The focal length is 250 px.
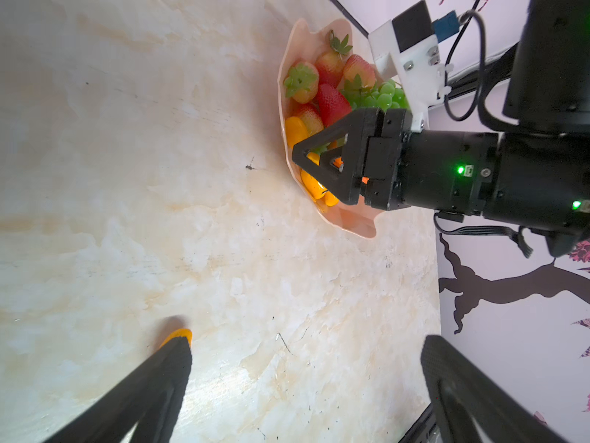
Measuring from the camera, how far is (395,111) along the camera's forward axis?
0.529 ft

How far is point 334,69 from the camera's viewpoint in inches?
11.53

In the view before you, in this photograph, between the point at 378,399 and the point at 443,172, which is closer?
the point at 443,172

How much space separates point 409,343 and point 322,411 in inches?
10.53

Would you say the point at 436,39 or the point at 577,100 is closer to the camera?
the point at 577,100

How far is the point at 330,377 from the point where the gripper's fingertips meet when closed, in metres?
0.291

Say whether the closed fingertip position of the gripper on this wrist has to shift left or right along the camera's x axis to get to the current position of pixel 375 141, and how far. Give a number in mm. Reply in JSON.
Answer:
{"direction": "right", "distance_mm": 54}

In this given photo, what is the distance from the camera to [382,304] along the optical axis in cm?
44.5

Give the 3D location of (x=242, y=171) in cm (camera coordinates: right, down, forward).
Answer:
(-5.5, -5.0, 26.4)

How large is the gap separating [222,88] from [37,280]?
0.678 ft

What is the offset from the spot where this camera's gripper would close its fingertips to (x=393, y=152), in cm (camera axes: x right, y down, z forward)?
(6.4, -9.1, 6.7)

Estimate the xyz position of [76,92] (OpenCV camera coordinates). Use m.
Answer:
(-0.154, -0.086, 0.176)

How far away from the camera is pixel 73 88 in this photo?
0.175m

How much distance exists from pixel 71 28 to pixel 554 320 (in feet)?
2.898

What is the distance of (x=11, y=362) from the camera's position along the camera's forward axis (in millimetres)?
153

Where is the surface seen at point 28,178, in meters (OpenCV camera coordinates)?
(-0.167, -0.026, 0.159)

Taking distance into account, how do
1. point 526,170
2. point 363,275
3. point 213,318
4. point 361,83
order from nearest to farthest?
1. point 526,170
2. point 213,318
3. point 361,83
4. point 363,275

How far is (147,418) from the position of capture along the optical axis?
8.4cm

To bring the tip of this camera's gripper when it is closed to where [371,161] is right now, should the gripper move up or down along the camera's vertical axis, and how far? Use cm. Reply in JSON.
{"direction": "up", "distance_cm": 8.8}

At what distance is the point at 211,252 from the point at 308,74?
193 mm

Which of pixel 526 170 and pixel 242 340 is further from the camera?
pixel 242 340

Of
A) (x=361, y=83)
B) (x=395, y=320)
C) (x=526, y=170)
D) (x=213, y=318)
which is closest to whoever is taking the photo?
(x=526, y=170)

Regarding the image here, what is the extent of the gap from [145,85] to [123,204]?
0.094 meters

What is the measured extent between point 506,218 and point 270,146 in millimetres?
229

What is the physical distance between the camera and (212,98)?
24.5 centimetres

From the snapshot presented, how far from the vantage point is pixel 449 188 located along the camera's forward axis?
0.166 m

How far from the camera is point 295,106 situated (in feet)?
0.924
